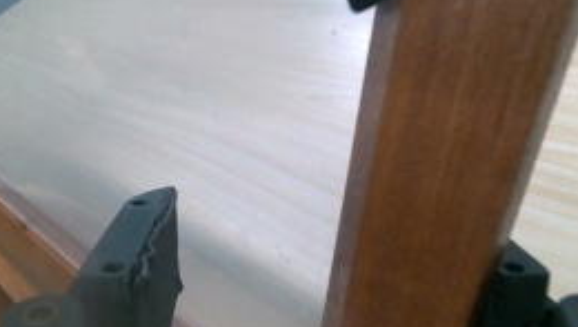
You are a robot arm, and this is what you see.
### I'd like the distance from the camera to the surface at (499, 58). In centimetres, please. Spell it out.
six centimetres

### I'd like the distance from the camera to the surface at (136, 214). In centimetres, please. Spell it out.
nine centimetres

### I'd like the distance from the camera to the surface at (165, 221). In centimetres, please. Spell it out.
nine centimetres

